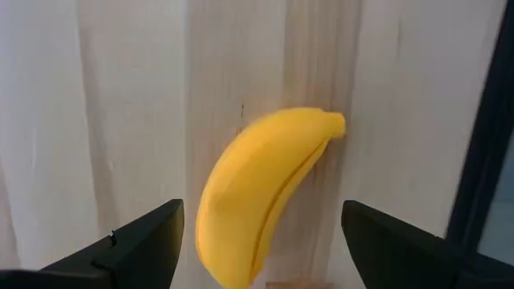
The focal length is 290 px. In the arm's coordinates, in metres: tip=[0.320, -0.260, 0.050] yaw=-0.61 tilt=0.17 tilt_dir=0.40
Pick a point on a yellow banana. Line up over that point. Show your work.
Yellow banana: at (258, 194)
Spot straight below the gripper: (257, 196)
Gap right in the image ≈ 0.000 m
Gap up in the image ≈ 0.000 m
Image right, in the arm's axes = (cos(yaw), sin(yaw)) = (cos(-0.61), sin(-0.61)) = (0.820, -0.573)
Image up, in the arm's axes = (-sin(yaw), cos(yaw)) = (0.573, 0.820)
Move = gap right × image right + gap up × image up = 0.000 × (0.820, -0.573) + 0.000 × (0.573, 0.820) = (0.000, 0.000) m
New position = tip + move = (0.320, -0.260) + (0.000, 0.000) = (0.320, -0.260) m
Distance to move = √(0.000² + 0.000²) = 0.000 m
Lined up already (within 0.02 m)? 0.000 < 0.02, so yes
